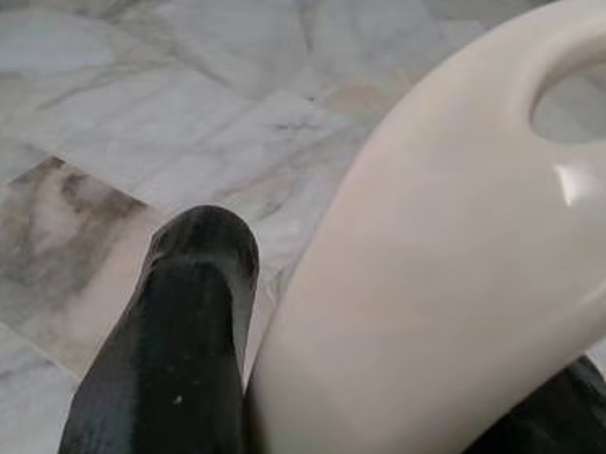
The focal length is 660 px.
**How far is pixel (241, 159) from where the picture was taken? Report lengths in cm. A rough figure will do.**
Approx. 120 cm.

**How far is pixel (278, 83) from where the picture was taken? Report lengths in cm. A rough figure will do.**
Approx. 137 cm.

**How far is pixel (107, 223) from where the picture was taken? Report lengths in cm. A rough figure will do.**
Approx. 108 cm.

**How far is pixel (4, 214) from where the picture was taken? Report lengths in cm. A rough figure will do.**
Approx. 108 cm.

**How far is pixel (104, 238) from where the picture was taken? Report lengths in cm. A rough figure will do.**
Approx. 106 cm.

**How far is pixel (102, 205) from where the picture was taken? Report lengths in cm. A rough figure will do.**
Approx. 111 cm.

